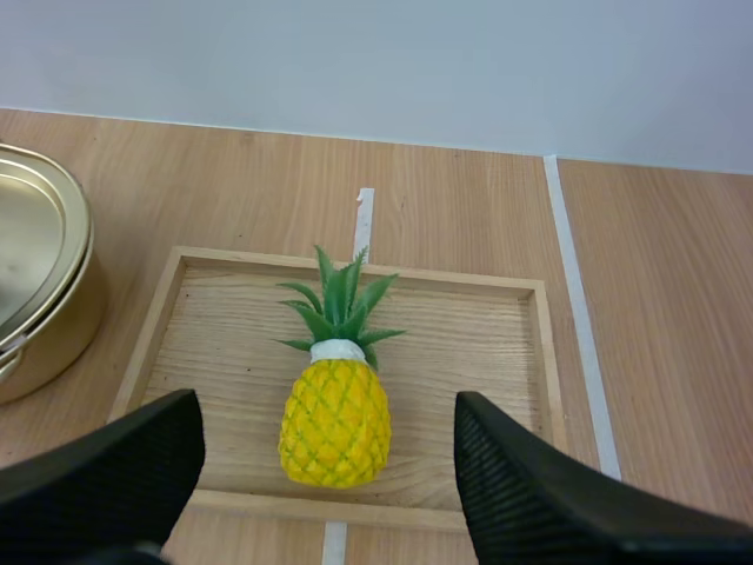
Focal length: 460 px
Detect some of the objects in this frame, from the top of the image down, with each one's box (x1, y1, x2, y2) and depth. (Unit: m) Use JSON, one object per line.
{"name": "gold metal pot", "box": [0, 145, 106, 403], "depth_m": 0.234}
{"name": "wooden tray", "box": [109, 247, 566, 531], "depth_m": 0.303}
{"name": "yellow toy pineapple", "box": [279, 247, 404, 488], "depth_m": 0.215}

